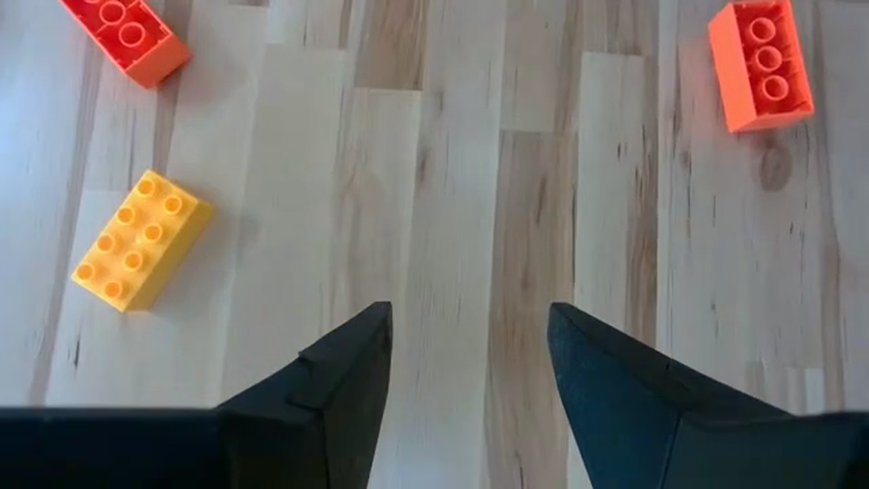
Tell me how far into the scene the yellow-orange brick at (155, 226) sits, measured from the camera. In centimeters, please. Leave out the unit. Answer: 21.2
